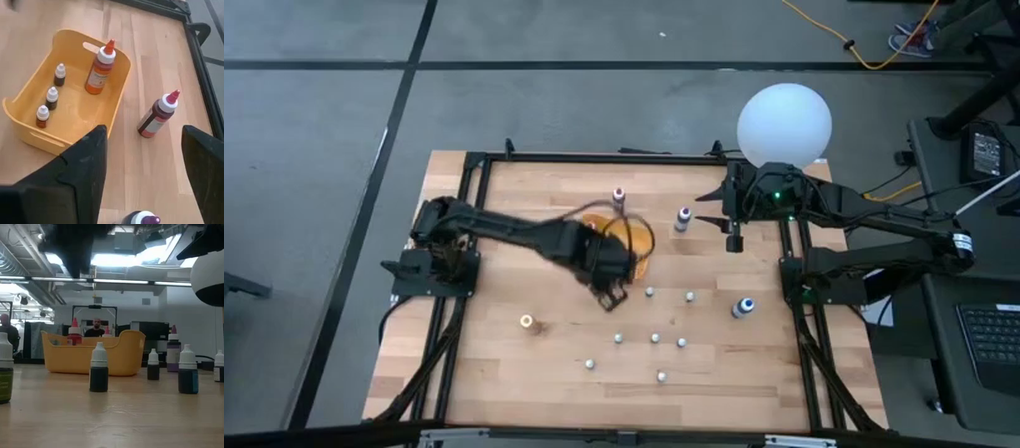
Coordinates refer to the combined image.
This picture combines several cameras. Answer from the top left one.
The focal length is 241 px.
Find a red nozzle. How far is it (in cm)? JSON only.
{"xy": [109, 47], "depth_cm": 37.9}
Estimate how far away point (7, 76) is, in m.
0.41
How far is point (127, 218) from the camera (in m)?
0.27
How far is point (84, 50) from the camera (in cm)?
43.6
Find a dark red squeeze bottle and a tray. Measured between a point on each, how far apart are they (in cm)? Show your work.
Dark red squeeze bottle: at (156, 114), depth ≈ 38.3 cm
Tray: at (22, 126), depth ≈ 30.1 cm
Difference in the image plane ≈ 18.2 cm
Depth difference = 38.3 - 30.1 = 8.2 cm
Total distance = √(difference in the image plane² + depth difference²) = √(18.2² + 8.2²) = 20.0 cm
